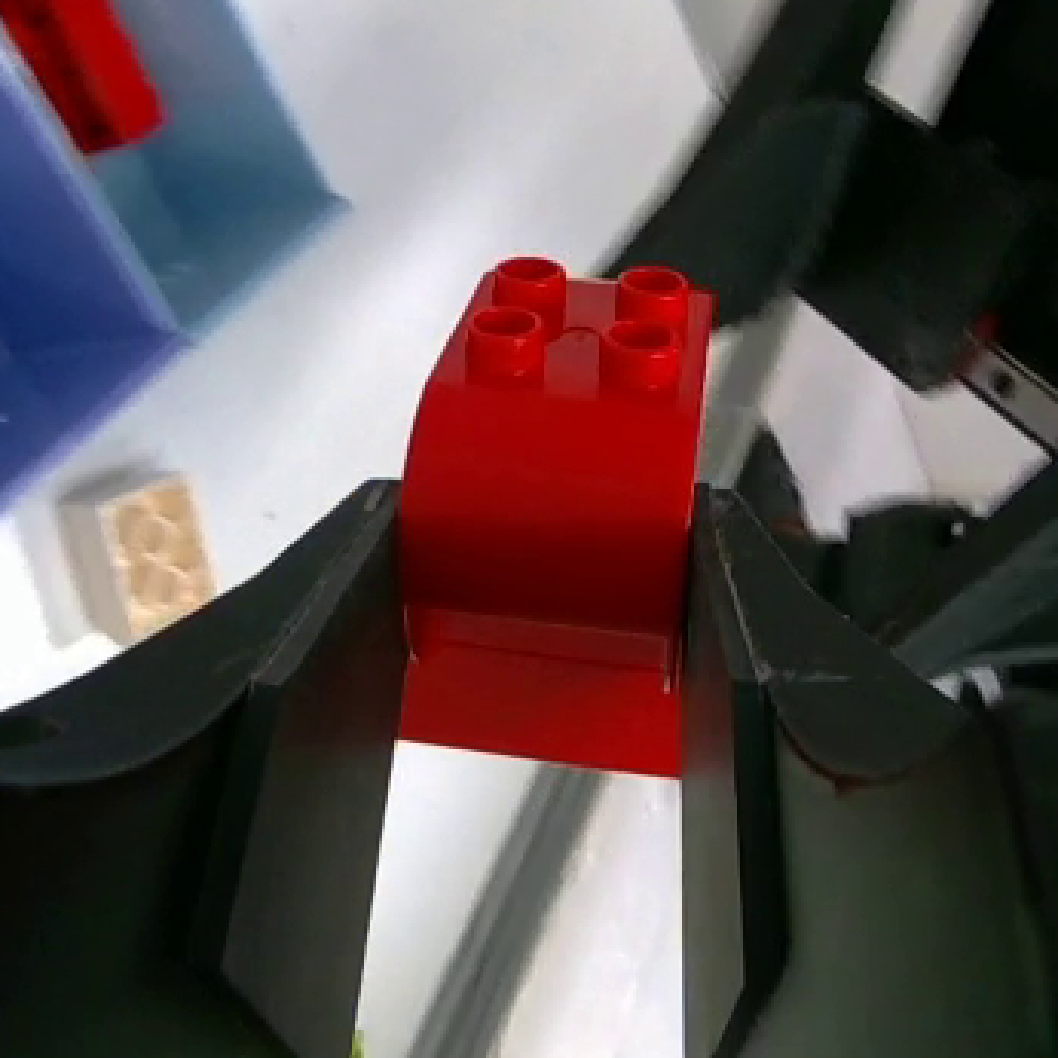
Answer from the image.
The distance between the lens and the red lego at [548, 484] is 129 millimetres.
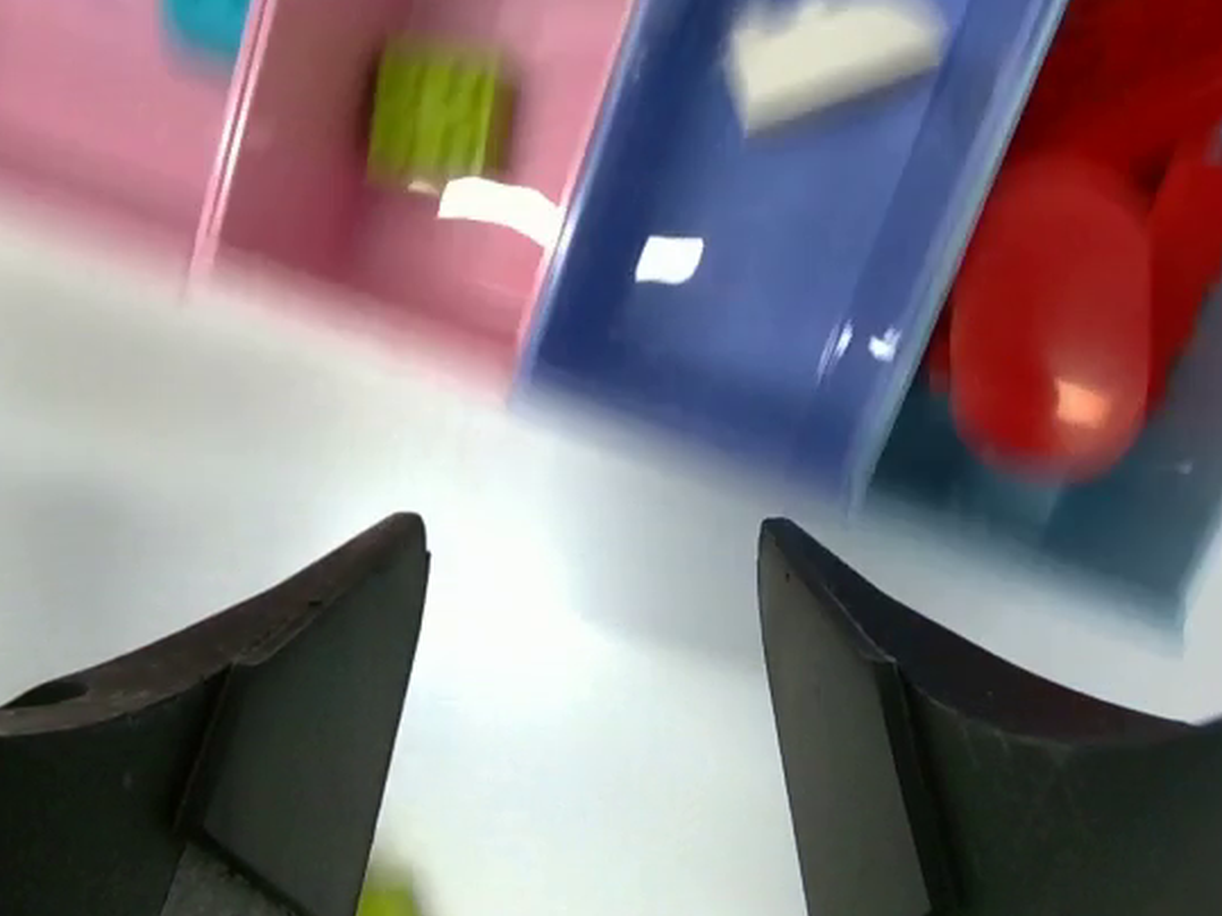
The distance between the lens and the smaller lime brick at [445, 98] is 233 millimetres.
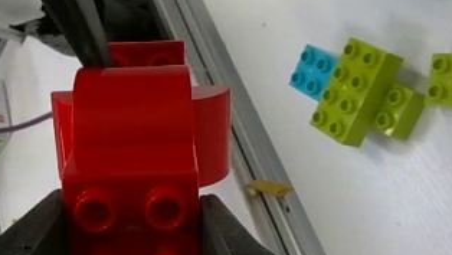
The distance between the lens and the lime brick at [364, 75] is 350 millimetres.
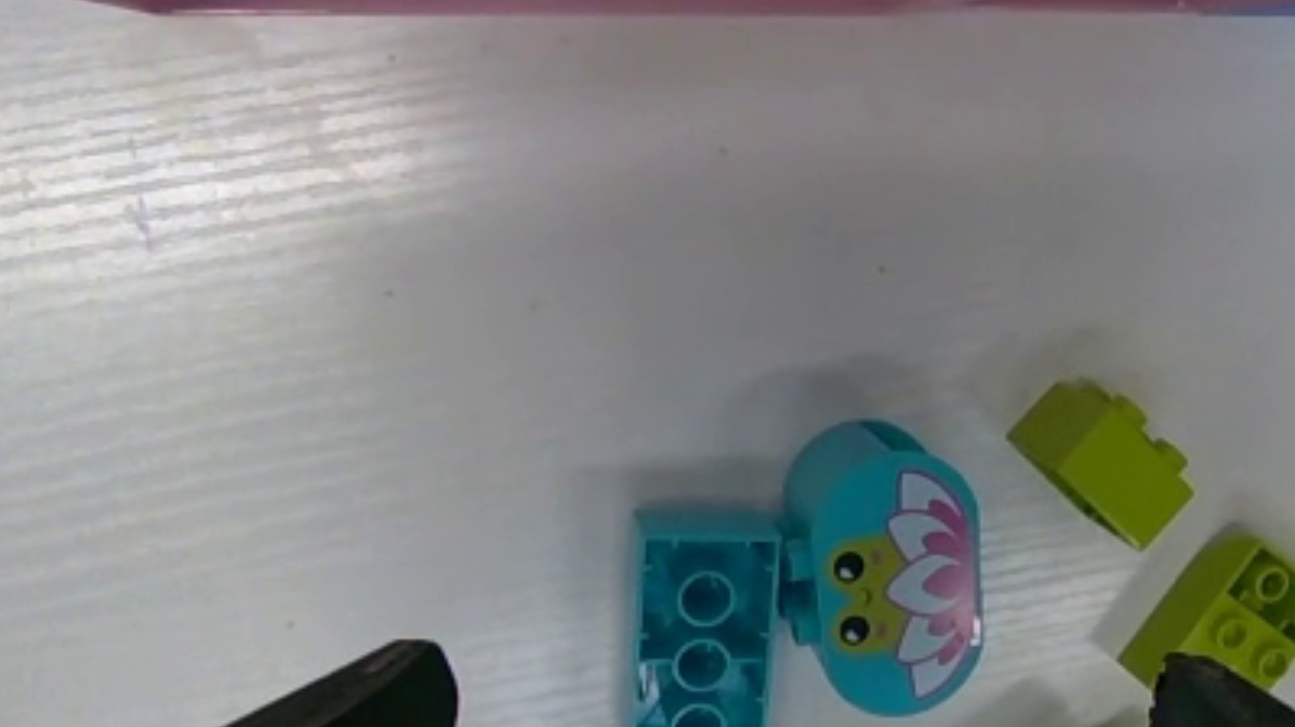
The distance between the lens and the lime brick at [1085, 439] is 288 millimetres.
